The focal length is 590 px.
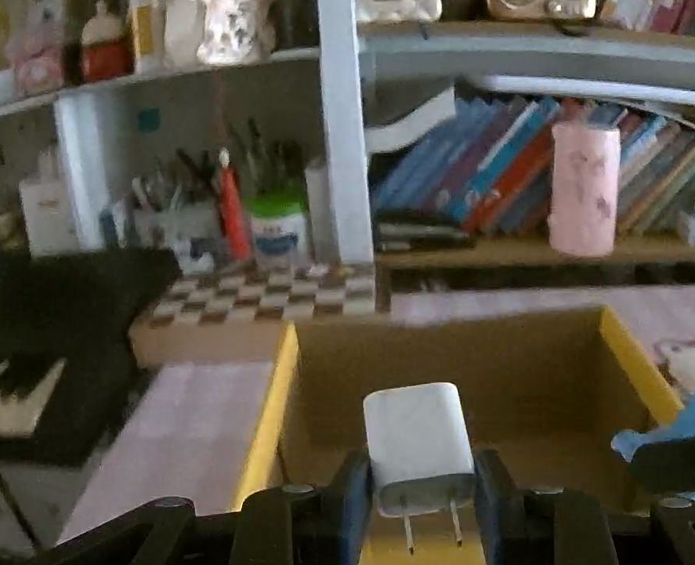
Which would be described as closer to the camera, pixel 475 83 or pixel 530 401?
pixel 530 401

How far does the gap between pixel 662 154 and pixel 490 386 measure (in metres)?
0.515

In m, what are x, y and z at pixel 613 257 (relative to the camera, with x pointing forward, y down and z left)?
(0.713, -0.036, -0.348)

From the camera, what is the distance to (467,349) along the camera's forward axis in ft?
1.377

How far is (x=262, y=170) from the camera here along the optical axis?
0.891 metres

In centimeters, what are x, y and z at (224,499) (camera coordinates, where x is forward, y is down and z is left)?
(42.4, 16.4, 9.8)

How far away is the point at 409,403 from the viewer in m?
0.152

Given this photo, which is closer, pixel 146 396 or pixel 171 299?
pixel 146 396

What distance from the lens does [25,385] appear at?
1.888ft

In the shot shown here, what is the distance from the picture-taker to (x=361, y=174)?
690mm

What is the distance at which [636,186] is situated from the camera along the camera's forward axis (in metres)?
0.746

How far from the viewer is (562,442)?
1.432 ft

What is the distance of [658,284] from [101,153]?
864 mm

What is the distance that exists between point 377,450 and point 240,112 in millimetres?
863

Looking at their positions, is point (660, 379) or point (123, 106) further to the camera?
point (123, 106)

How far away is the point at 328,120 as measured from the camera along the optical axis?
666 millimetres

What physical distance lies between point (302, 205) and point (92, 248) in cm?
34.0

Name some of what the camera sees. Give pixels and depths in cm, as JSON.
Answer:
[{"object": "yellow box", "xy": [268, 407], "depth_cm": 32.8}, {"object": "white charger", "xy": [417, 447], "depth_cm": 14.1}]
